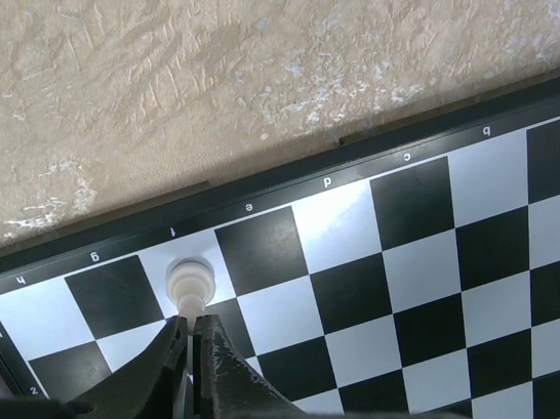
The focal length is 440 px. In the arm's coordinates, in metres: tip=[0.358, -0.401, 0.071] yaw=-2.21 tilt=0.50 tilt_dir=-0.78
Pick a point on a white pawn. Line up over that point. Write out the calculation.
White pawn: at (191, 276)
Going straight down, the gripper lands at: (196, 300)
Offset right in the image ≈ -0.001 m
Offset up in the image ≈ 0.005 m
Image right, in the arm's axes = (cos(yaw), sin(yaw)) = (cos(-2.21), sin(-2.21)) = (-0.597, -0.803)
Image up, in the arm's axes = (-sin(yaw), cos(yaw)) = (0.803, -0.597)
Move = offset right × image right + offset up × image up = -0.001 × (-0.597, -0.803) + 0.005 × (0.803, -0.597) = (0.005, -0.002) m
Target = tip + move = (0.358, -0.401) + (0.005, -0.002) = (0.363, -0.403) m
Distance to move = √(0.005² + (-0.002)²) = 0.005 m
Lined up before moving (within 0.02 m)? 0.005 < 0.02, so yes
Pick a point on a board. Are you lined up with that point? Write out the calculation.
Board: at (414, 265)
Going straight down, the gripper lands at: (196, 300)
Offset right in the image ≈ 0.094 m
Offset up in the image ≈ 0.005 m
Image right, in the arm's axes = (cos(yaw), sin(yaw)) = (cos(-2.21), sin(-2.21)) = (-0.597, -0.803)
Image up, in the arm's axes = (-sin(yaw), cos(yaw)) = (0.803, -0.597)
Move = offset right × image right + offset up × image up = 0.094 × (-0.597, -0.803) + 0.005 × (0.803, -0.597) = (-0.052, -0.078) m
Target = tip + move = (0.358, -0.401) + (-0.052, -0.078) = (0.306, -0.479) m
Distance to move = √((-0.052)² + (-0.078)²) = 0.094 m
Lined up (within 0.02 m)? 0.094 ≥ 0.02, so no
